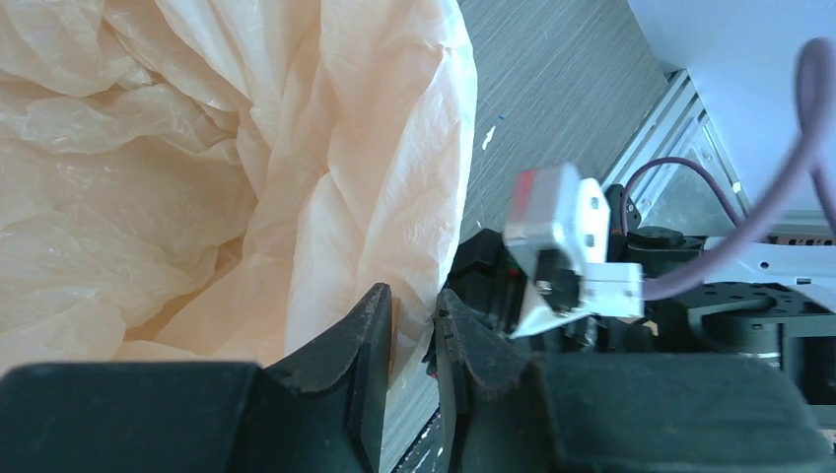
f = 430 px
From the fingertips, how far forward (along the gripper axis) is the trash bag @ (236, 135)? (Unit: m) 0.165
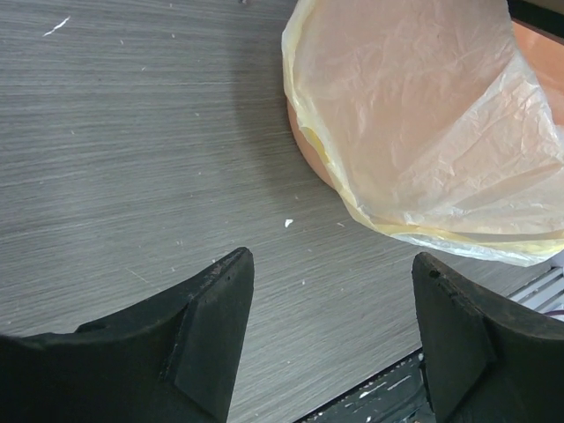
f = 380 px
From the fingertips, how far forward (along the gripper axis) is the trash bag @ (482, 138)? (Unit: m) 0.089
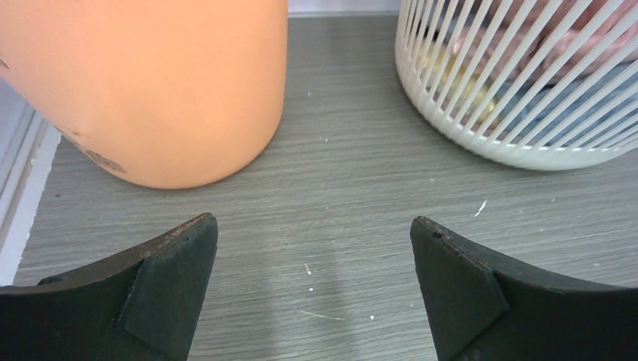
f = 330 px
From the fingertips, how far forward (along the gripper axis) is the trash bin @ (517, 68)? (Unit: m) 0.144
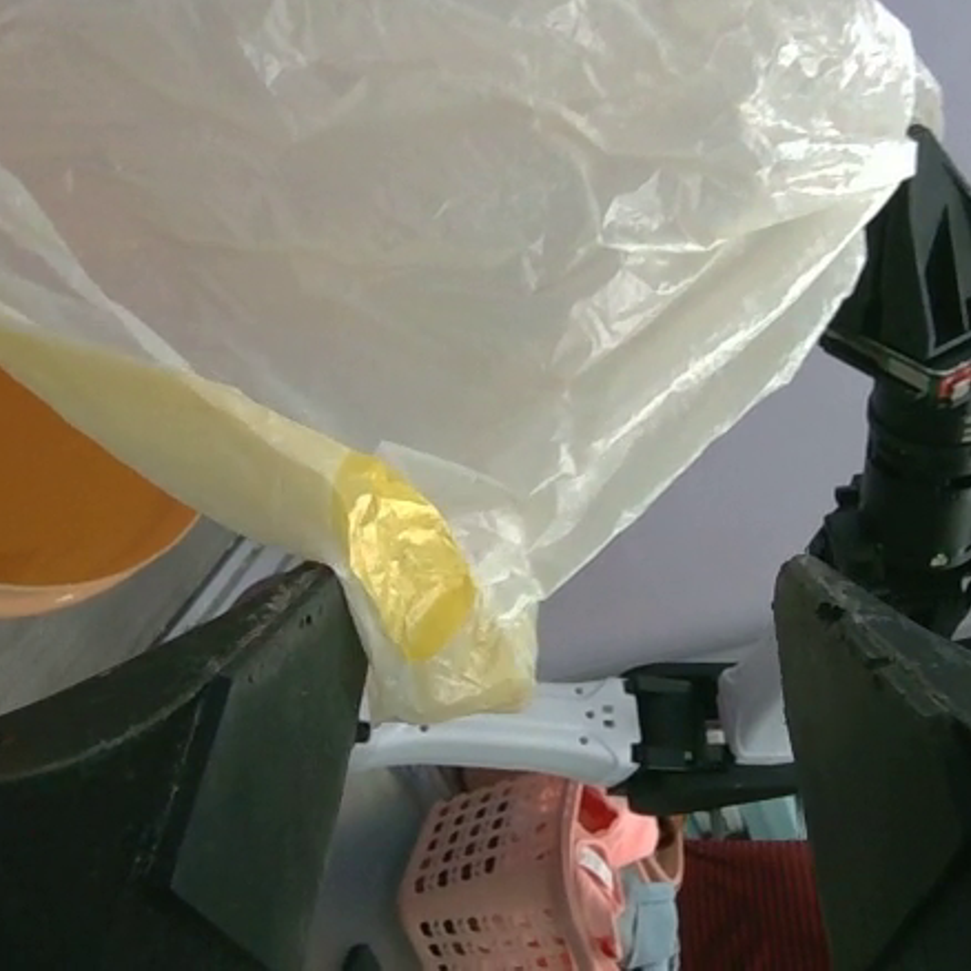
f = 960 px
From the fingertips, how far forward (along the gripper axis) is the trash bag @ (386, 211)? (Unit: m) 0.074
